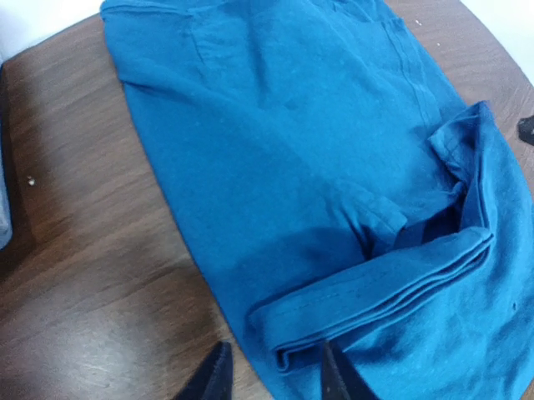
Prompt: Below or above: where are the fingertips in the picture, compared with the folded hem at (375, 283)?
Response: Below

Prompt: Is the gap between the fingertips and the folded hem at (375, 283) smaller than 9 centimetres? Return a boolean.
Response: True

